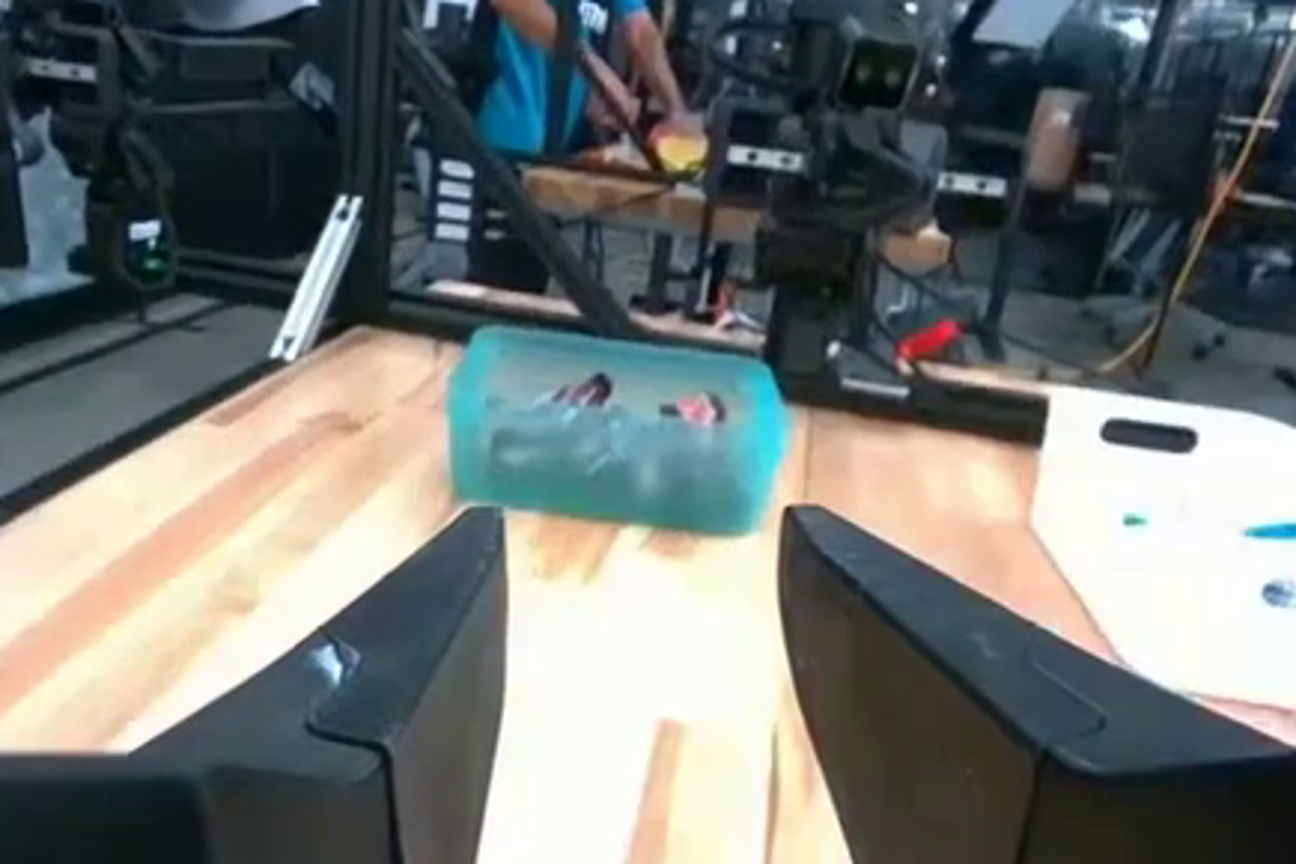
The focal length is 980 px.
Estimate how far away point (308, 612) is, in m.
0.417
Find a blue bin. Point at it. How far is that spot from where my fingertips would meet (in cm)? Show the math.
Where the fingertips would meet: pixel (670, 560), depth ≈ 10.9 cm
Blue bin: pixel (618, 463), depth ≈ 51.0 cm
Ahead = object depth - fingertip depth = 51.0 - 10.9 = 40.1 cm
Right of the fingertips ≈ 1.1 cm
Down from the fingertips ≈ 1.8 cm
Distance = sqrt(ahead^2 + right^2 + down^2) = sqrt(40.1^2 + 1.1^2 + 1.8^2) = 40.2 cm
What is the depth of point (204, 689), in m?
0.363
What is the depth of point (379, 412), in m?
0.640
